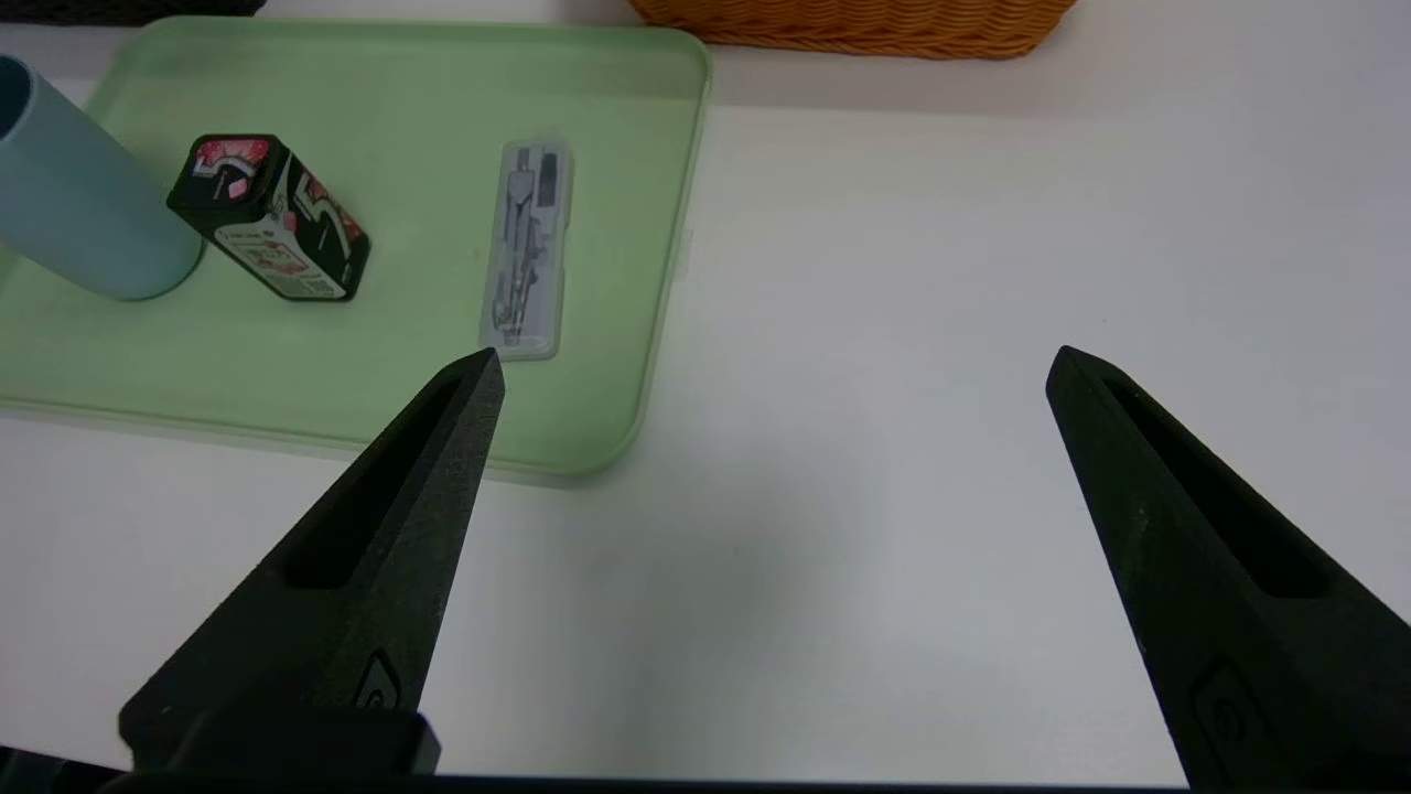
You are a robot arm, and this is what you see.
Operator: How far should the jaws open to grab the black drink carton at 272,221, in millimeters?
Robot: 53 millimeters
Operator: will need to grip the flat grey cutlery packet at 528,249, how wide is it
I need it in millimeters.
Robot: 37 millimeters
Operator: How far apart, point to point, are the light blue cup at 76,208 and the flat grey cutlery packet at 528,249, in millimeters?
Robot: 201 millimeters
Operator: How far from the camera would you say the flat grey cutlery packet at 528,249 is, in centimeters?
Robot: 35.5 centimeters
